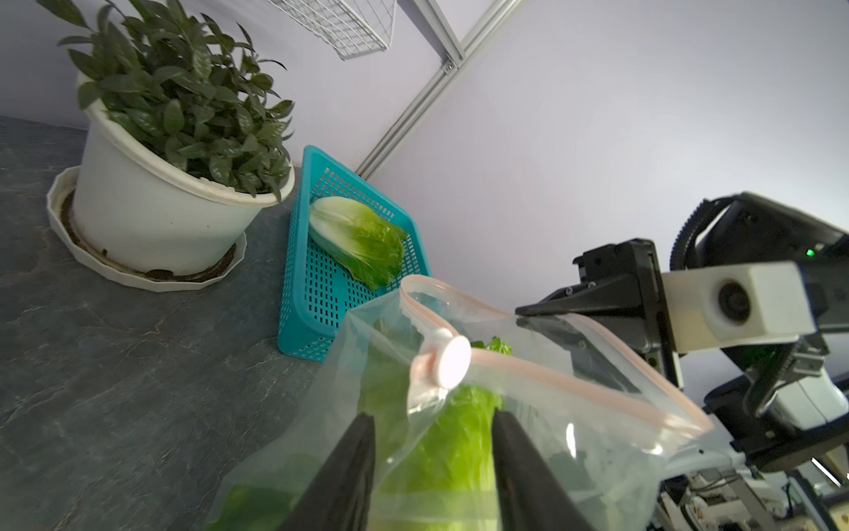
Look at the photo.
**Tell me the sideways distance I'd have to cover to line up with the teal basket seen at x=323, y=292.**
6.6 in left

**What left-right shift would put the TCP in line with the white pot seen at x=160, y=218?**
9.1 in left

**Along the approach axis only, how far from the fingertips to the teal basket?**
13.4 in

**how much further forward from the fingertips to the white pot seen at x=160, y=218**
7.2 in

